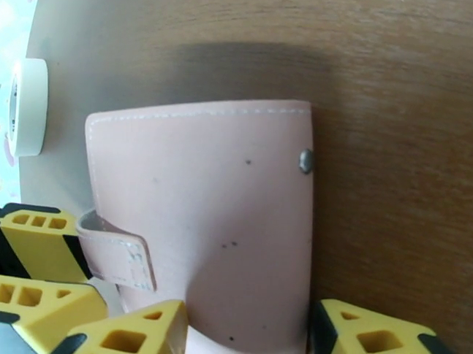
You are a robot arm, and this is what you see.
Pushing it away from the image centre, which direction does the white roll go: right or left?

Left.

If the camera panned right, would the white roll's distance from the centre of the view grow?

Yes.

